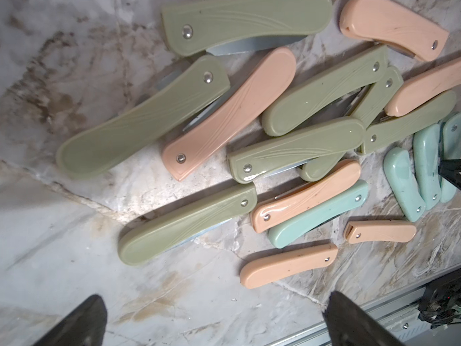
[INFO] the sage-green fruit knife at (174, 228) breadth: 2.1 centimetres
[INFO] distant one of the sage green knife at (105, 145), the sage-green fruit knife at (174, 228): The sage-green fruit knife
[INFO] the sage green knife at (105, 145) long side: 9.7 centimetres
[INFO] the sage-green fruit knife at (174, 228) end-to-end length: 9.6 centimetres
[INFO] point-to-point distance the sage green knife at (105, 145)–the sage-green fruit knife at (174, 228): 6.3 centimetres
